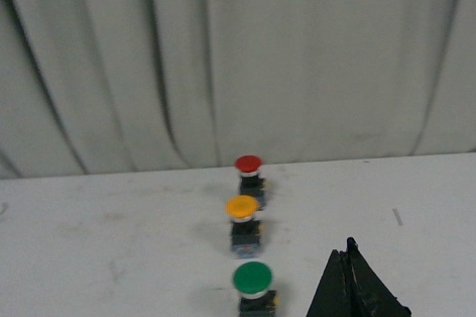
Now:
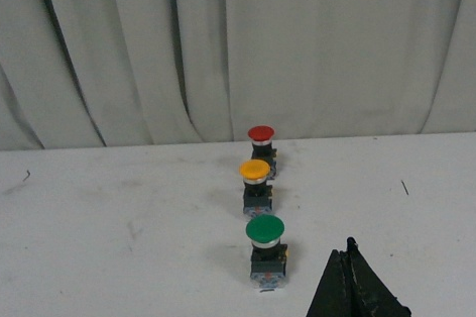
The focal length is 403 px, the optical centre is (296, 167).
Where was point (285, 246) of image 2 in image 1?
[274, 293]
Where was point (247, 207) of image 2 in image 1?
[235, 245]
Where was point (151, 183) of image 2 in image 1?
[135, 215]
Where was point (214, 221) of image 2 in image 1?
[200, 259]
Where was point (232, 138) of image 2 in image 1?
[219, 164]
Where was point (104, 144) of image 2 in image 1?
[85, 172]
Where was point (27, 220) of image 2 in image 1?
[2, 261]
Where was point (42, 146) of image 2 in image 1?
[20, 175]
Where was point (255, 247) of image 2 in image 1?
[243, 298]
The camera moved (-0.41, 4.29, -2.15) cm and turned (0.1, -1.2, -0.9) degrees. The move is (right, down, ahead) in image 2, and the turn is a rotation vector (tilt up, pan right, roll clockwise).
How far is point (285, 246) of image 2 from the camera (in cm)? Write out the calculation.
In image 1: (274, 293)
Lens distortion: small
Without the rotation = (274, 293) rotated by (-0.1, 1.2, 0.9) degrees = (280, 293)
Parallax in y = 293 − 246 = 47 px
Pixels from centre = 293 − 167 = 126 px
Depth = (focal length × move down − pixels from centre × move ahead) / parallax = (403 × 4.29 − 126 × (-2.15)) / 47 = (1728.87 − (-270.9)) / 47 = 1999.77 / 47 = 42.5 cm
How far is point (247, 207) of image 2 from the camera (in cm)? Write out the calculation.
In image 1: (235, 245)
Lens distortion: small
Without the rotation = (235, 245) rotated by (-0.1, 1.2, 0.9) degrees = (242, 245)
Parallax in y = 245 − 207 = 38 px
Pixels from centre = 245 − 167 = 78 px
Depth = (focal length × move down − pixels from centre × move ahead) / parallax = (403 × 4.29 − 78 × (-2.15)) / 38 = (1728.87 − (-167.7)) / 38 = 1896.57 / 38 = 49.9 cm
